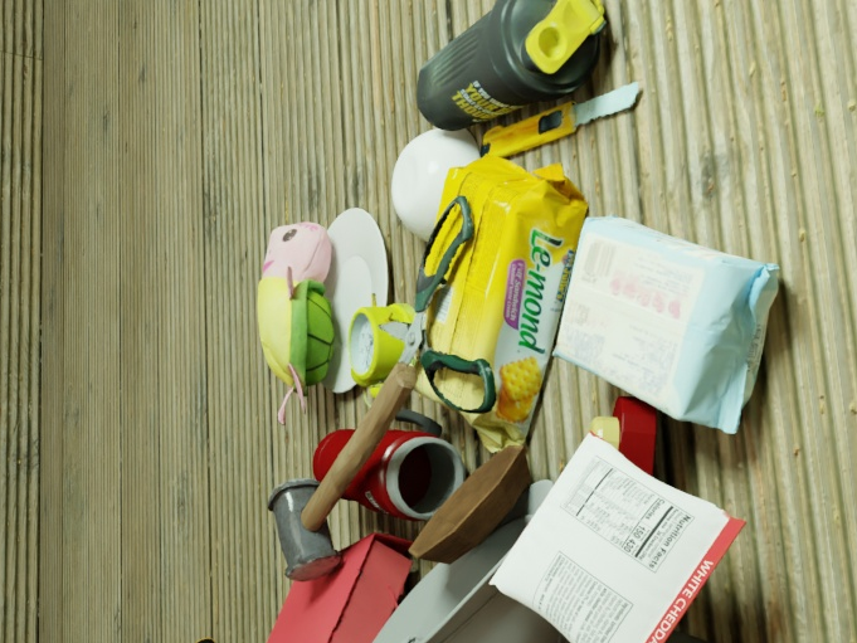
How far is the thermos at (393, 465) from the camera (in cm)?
114.7
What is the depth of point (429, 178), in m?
1.102
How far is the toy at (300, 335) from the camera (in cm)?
131.6
